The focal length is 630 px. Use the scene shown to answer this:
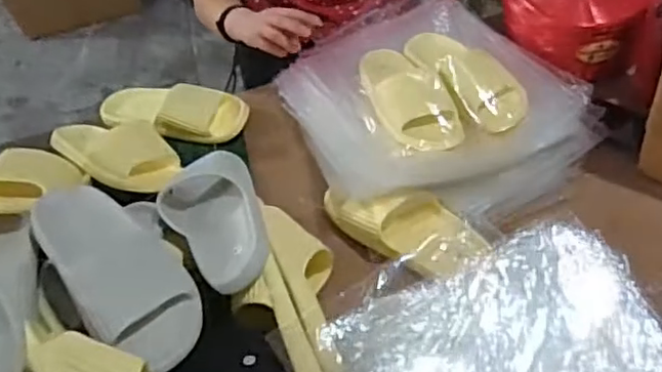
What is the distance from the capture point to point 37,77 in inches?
84.27

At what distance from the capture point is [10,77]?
2138 millimetres

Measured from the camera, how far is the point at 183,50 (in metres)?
2.161

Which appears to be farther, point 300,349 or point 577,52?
point 577,52

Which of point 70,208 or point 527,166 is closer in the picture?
point 70,208

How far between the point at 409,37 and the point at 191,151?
389mm

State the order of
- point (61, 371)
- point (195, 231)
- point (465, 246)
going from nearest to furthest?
point (61, 371)
point (465, 246)
point (195, 231)

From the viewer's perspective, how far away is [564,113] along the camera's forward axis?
861 mm

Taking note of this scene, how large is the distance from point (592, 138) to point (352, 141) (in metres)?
0.347

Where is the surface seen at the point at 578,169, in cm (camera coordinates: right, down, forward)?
(35.7, -2.3, 88.0)

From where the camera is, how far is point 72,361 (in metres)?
0.585

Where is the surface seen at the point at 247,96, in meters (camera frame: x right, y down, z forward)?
(-0.131, -0.147, 1.043)

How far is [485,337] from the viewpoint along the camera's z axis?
70.3cm

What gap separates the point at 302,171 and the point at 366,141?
0.146 metres

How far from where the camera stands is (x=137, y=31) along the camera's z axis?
7.330ft

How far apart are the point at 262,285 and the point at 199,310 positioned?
0.232 ft

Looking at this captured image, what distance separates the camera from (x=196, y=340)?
0.716 metres

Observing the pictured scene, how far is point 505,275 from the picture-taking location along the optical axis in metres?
0.731

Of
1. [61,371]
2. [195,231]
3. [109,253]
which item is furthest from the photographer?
[195,231]

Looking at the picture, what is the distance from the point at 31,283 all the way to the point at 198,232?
0.187 metres

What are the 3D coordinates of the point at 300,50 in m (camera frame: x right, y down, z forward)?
(-0.047, -0.221, 1.027)

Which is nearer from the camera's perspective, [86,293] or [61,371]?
[61,371]

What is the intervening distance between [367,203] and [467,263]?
0.156 meters
